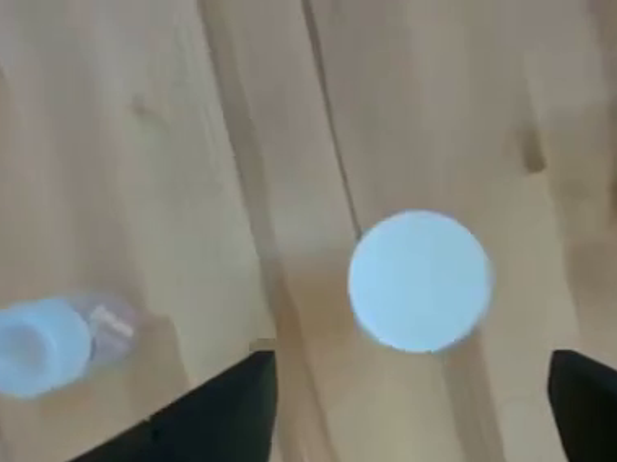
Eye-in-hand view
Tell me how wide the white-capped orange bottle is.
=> 1.8 in.
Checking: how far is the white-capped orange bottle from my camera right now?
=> 6.6 in.
